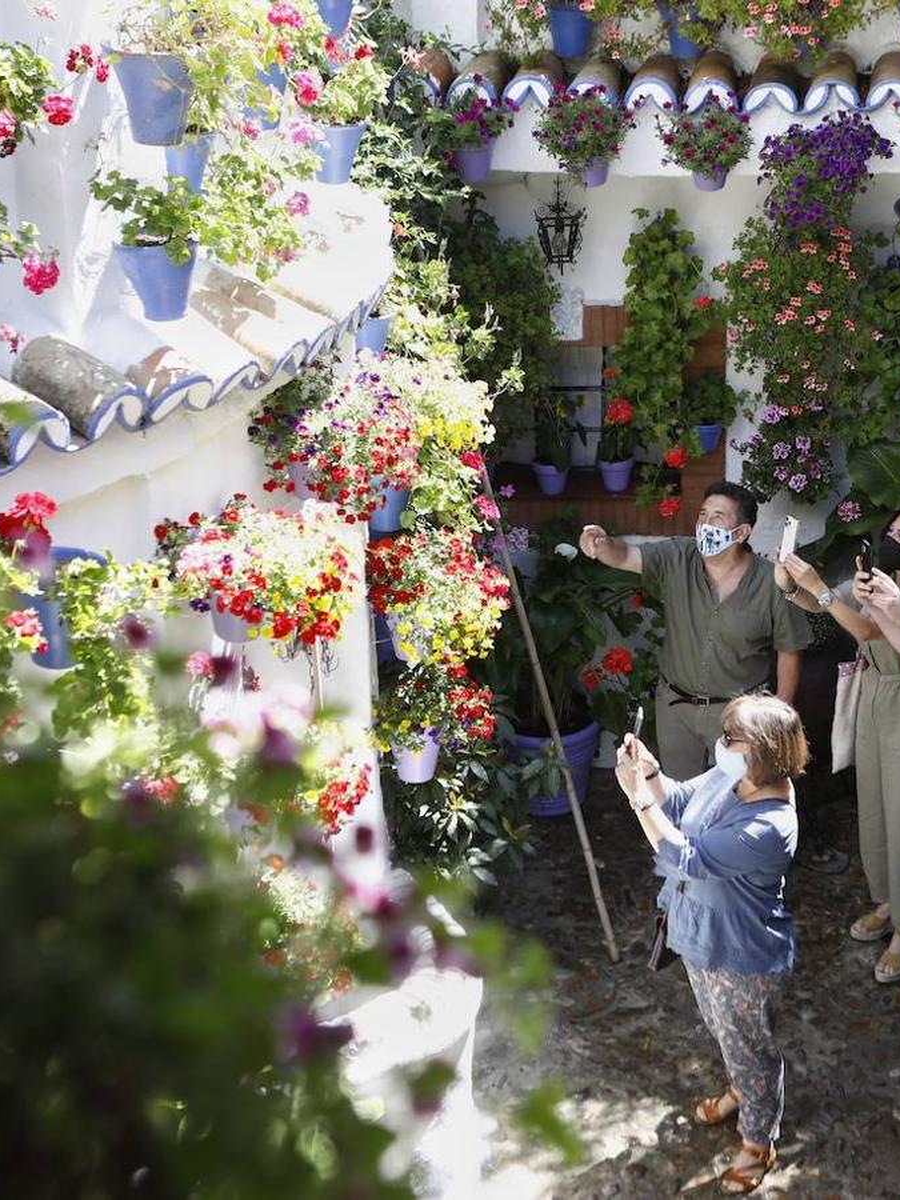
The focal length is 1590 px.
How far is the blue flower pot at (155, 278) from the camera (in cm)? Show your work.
Edges: (115, 253), (195, 253)
Real size ≈ 18.5 cm
Size in the image = 195 - 115 = 80 px
Distance from the camera = focal length × real size / size in the image = 1590 × 18.5 / 80 = 367.7 cm
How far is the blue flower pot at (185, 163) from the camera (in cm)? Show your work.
Edges: (198, 135), (198, 192)
Real size ≈ 13.4 cm
Size in the image = 192 - 135 = 57 px
Distance from the camera = focal length × real size / size in the image = 1590 × 13.4 / 57 = 373.8 cm
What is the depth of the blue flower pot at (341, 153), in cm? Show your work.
Edges: (341, 124), (341, 184)
Real size ≈ 19.8 cm
Size in the image = 184 - 124 = 60 px
Distance from the camera = focal length × real size / size in the image = 1590 × 19.8 / 60 = 524.7 cm
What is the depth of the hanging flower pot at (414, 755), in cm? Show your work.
Edges: (423, 732), (422, 784)
Real size ≈ 17.7 cm
Size in the image = √((423 - 422)² + (784 - 732)²) = 52 px
Distance from the camera = focal length × real size / size in the image = 1590 × 17.7 / 52 = 541.2 cm
